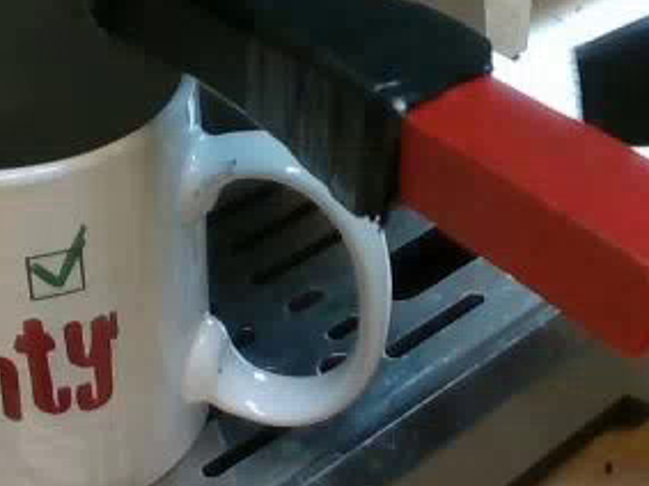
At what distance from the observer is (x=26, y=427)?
0.297 m

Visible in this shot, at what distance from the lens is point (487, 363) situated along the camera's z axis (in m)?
0.359

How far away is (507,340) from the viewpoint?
36.4cm

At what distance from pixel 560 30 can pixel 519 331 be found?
0.285 metres

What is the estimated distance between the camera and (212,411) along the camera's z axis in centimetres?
34.2

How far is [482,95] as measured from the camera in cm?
19.8

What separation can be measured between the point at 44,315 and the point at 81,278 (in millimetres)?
11

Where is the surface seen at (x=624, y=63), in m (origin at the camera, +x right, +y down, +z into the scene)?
(0.067, -0.040, 0.307)

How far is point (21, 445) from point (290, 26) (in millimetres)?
134

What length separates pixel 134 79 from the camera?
0.293 m

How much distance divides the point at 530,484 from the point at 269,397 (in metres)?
0.110

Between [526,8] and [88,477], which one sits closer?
[88,477]

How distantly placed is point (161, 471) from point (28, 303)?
0.065 meters

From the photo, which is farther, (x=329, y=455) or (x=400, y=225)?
(x=400, y=225)

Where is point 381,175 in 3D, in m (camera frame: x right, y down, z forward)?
(0.008, -0.010, 0.198)

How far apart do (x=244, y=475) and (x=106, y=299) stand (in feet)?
0.214

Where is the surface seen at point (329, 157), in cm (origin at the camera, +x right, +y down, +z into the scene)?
(0.1, -1.3, 20.4)

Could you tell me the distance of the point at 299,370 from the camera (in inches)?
13.97

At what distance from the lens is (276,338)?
1.198 ft

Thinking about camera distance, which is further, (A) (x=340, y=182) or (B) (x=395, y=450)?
(B) (x=395, y=450)

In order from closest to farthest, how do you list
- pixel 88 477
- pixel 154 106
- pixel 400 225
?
pixel 154 106
pixel 88 477
pixel 400 225

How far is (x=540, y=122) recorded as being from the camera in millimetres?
193

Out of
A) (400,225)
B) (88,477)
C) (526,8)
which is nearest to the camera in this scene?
(88,477)
